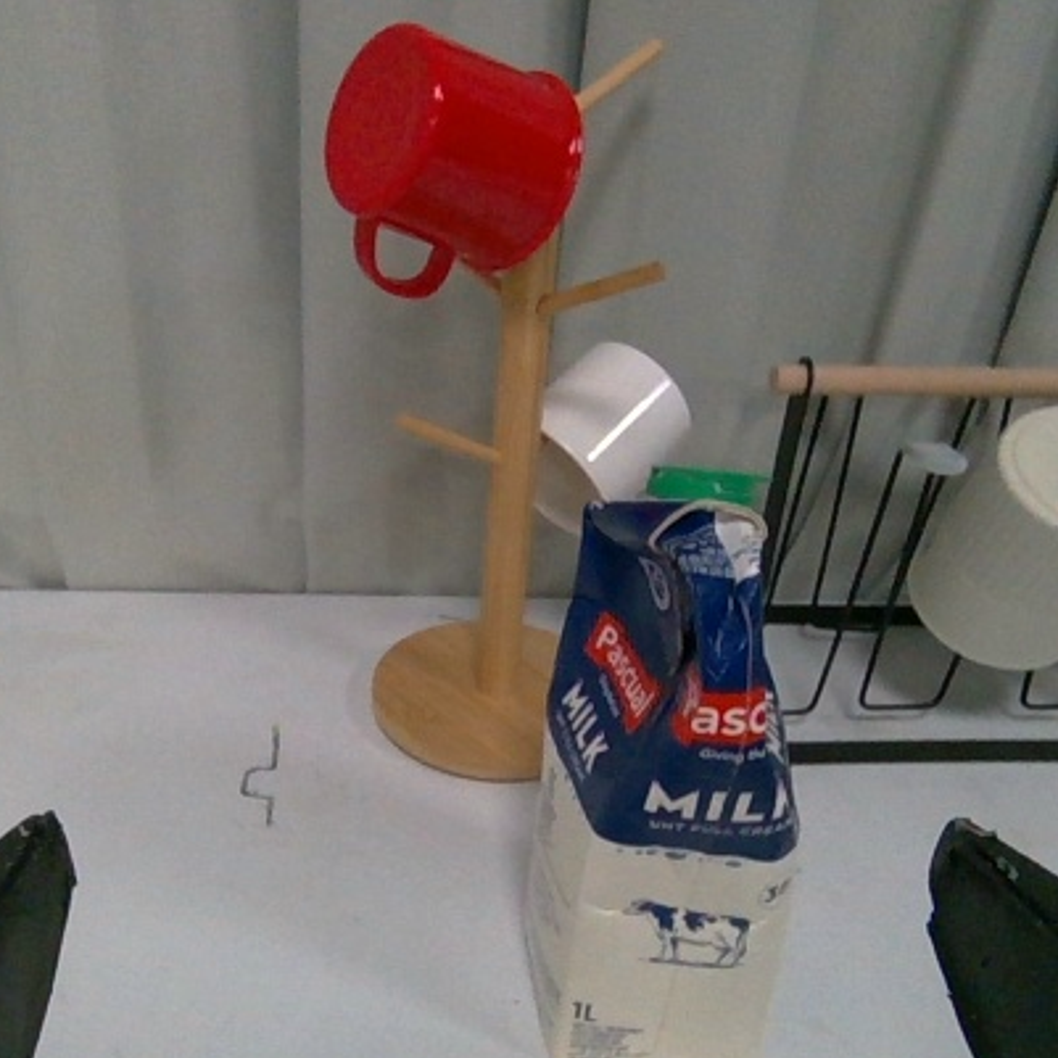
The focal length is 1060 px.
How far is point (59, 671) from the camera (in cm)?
56.7
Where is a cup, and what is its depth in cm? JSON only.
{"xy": [452, 146], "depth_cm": 34.8}
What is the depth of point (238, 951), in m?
0.407
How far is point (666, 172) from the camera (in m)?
0.478
